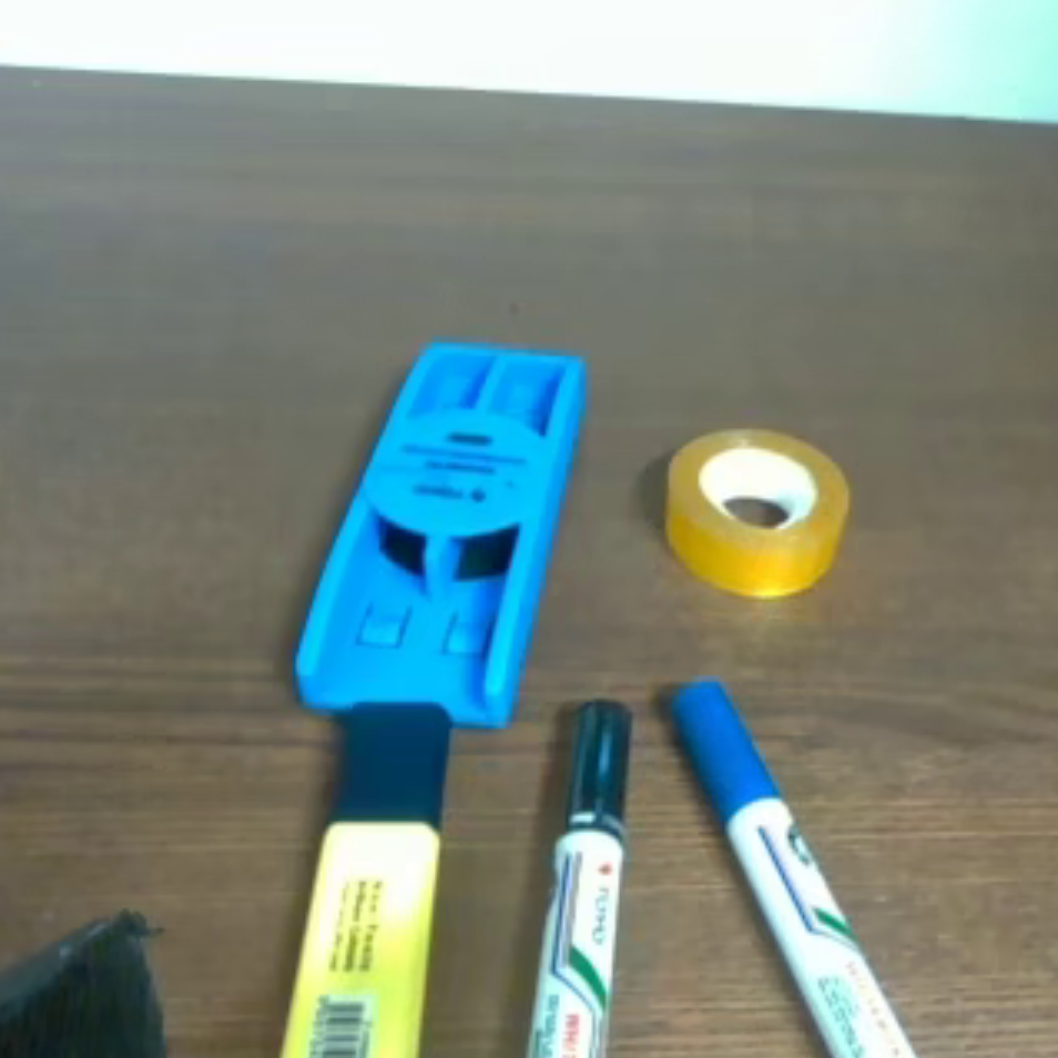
- how wide would u say the yellow tape roll @ (753,484) is
(in meters)
- 0.053 meters
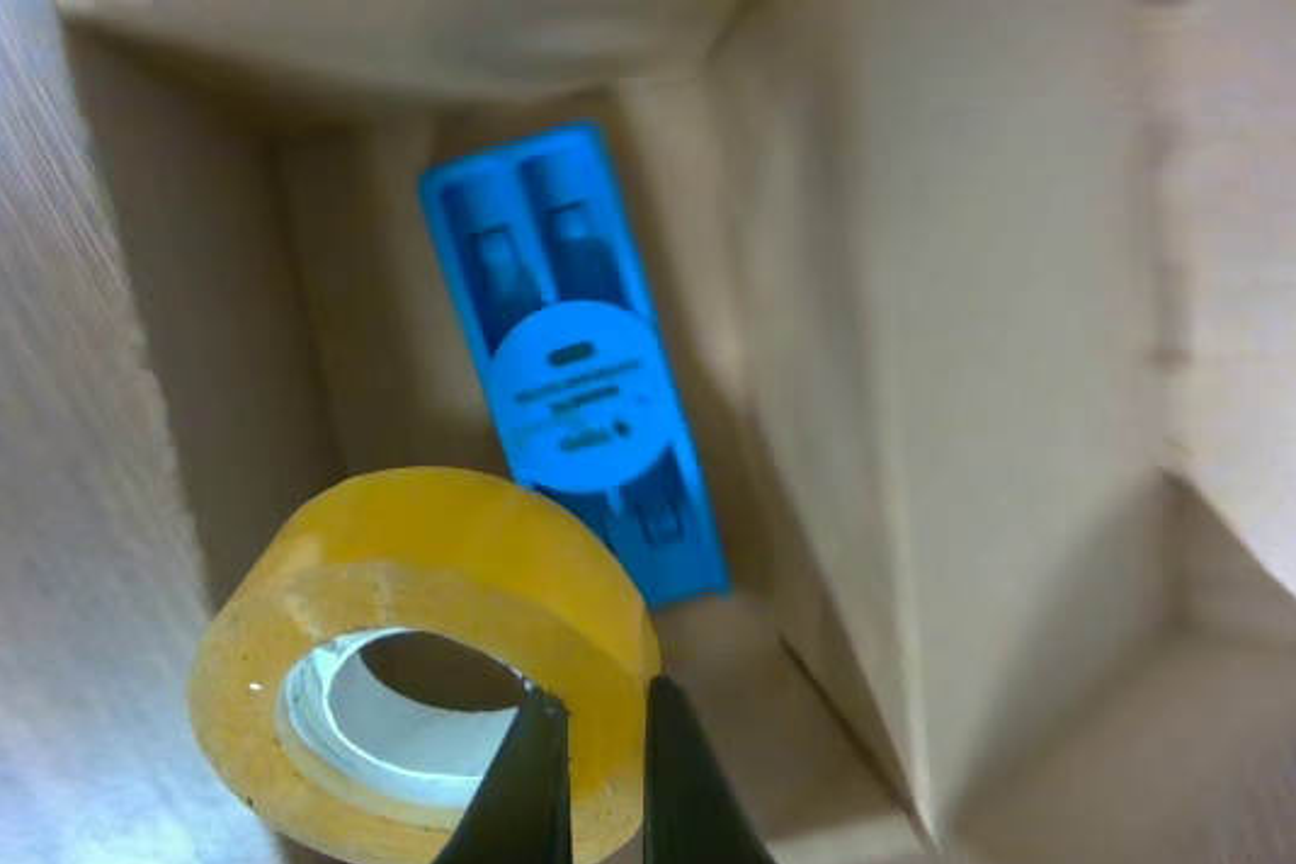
- how wide would u say the blue case @ (525,209) is
(in meters)
- 0.051 meters
